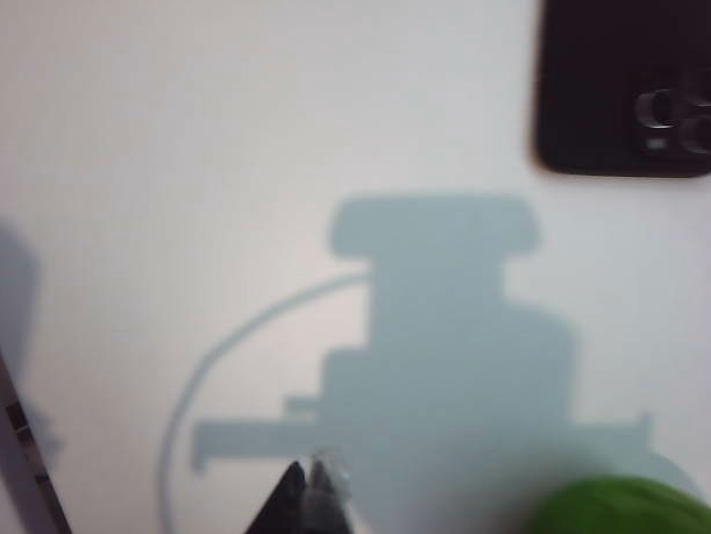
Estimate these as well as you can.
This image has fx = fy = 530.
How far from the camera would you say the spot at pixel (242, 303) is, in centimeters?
roughly 22.8 cm
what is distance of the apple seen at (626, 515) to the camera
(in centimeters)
roughly 17.1 cm
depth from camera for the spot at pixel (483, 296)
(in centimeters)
roughly 22.2 cm
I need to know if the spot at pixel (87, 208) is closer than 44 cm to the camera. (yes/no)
yes
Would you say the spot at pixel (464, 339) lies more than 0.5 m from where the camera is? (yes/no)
no
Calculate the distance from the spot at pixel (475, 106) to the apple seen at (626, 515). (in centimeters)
roughly 16.1 cm
